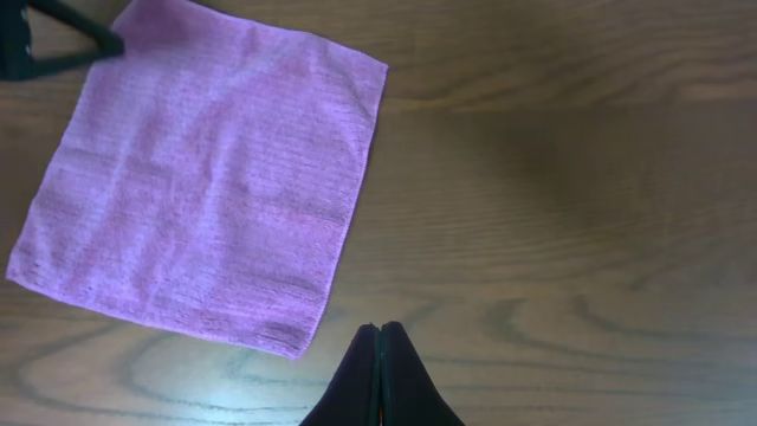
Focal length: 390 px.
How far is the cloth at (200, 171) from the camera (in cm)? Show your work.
Actual size ≈ 28.6 cm
Opposite edges: (65, 132), (351, 215)
Size in the image = √((351 - 65)² + (215 - 132)²) = 298 px
Distance from the camera = focal length × actual size / size in the image = 390 × 28.6 / 298 = 37.4 cm
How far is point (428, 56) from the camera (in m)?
0.381
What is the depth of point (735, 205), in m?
0.357
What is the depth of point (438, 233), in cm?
35.1
